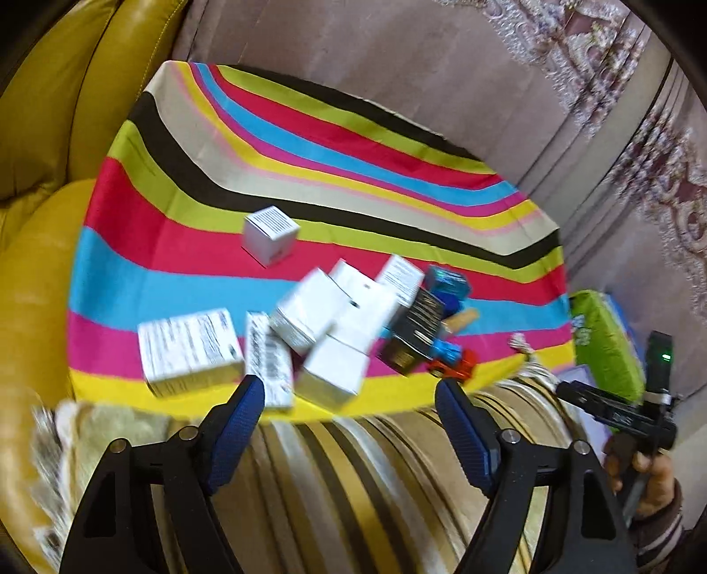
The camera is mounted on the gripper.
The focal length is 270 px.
The spot at [260, 399] closer than the black box at [416, 329]?
Yes.
Say which is nearer to the lens: the red toy car at [455, 369] or the spot at [486, 221].
The red toy car at [455, 369].
The spot at [186, 182] is it farther from camera than the spot at [354, 364]?
Yes.
Which is the far one, the spot at [232, 231] or the spot at [117, 292]?
The spot at [232, 231].
Looking at this photo, what's the depth of the spot at [333, 230]?
About 34.7 cm.
Estimate, in the real 3D scene, the distance from the red toy car at [455, 369] to the black box at [416, 329].
About 6.8 cm.
